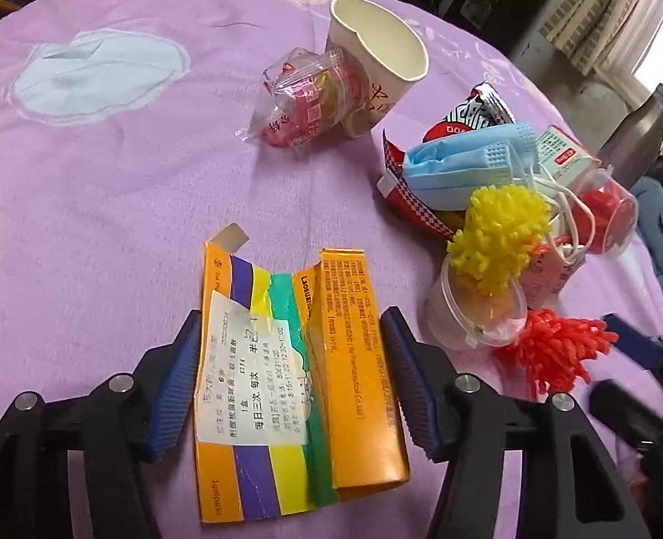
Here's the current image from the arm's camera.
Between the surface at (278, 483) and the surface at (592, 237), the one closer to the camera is the surface at (278, 483).
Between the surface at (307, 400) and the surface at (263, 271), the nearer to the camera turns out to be the surface at (307, 400).
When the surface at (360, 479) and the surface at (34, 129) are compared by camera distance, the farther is the surface at (34, 129).
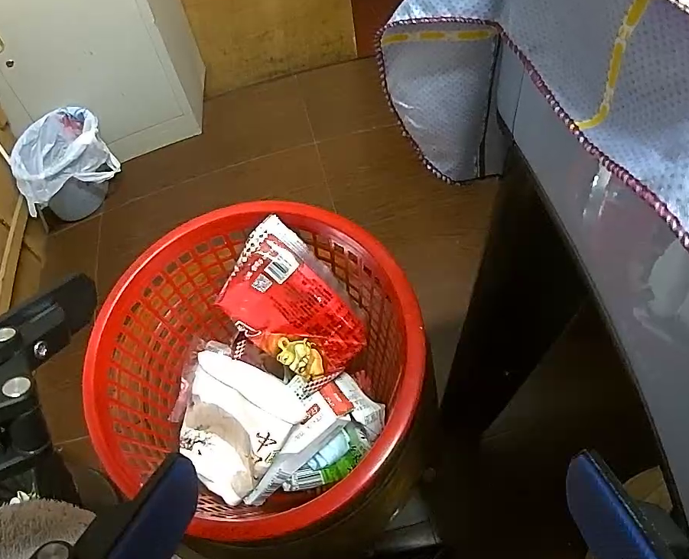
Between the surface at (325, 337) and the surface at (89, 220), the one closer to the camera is the surface at (325, 337).
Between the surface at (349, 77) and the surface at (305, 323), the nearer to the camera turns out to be the surface at (305, 323).
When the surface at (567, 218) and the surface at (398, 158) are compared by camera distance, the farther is the surface at (398, 158).
